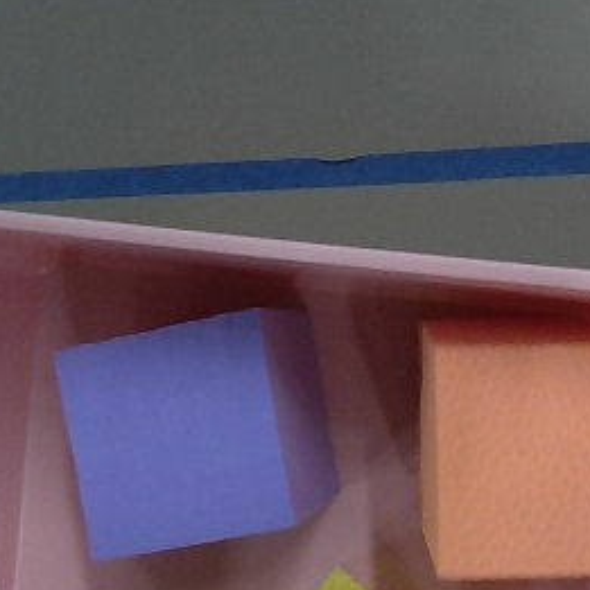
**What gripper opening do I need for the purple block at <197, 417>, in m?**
Around 0.079 metres

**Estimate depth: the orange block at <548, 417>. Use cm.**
Around 25.4 centimetres

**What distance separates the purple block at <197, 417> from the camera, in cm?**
Around 29.2 centimetres

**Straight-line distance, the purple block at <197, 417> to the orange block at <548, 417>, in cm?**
Around 9.8 centimetres

